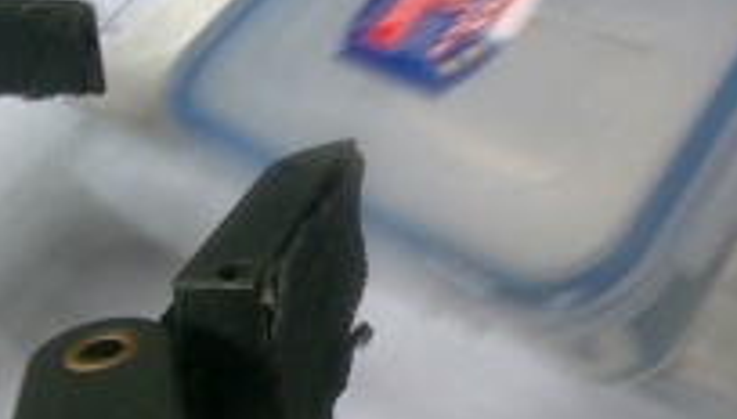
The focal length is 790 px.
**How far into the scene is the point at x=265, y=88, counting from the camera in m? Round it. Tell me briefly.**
Around 0.17 m.

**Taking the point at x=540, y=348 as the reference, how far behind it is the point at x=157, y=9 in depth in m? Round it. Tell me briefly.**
0.13 m.

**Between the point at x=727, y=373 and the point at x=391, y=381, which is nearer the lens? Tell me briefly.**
The point at x=727, y=373, it seems.

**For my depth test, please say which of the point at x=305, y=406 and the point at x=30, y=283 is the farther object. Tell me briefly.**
The more distant is the point at x=30, y=283.

